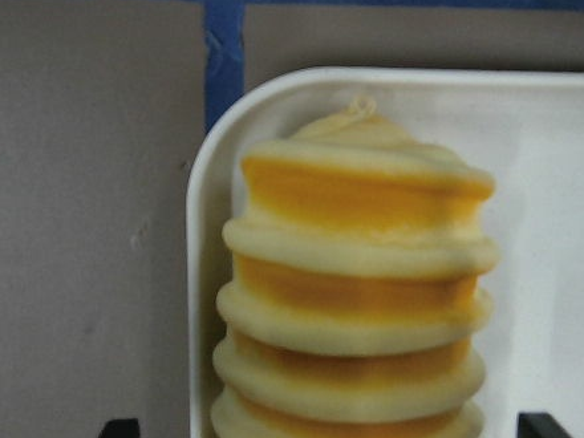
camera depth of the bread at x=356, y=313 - 130 millimeters
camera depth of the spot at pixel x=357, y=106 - 149 millimeters
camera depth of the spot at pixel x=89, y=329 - 170 millimeters
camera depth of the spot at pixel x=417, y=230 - 129 millimeters
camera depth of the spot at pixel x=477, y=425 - 152 millimeters
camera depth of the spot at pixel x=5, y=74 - 150 millimeters
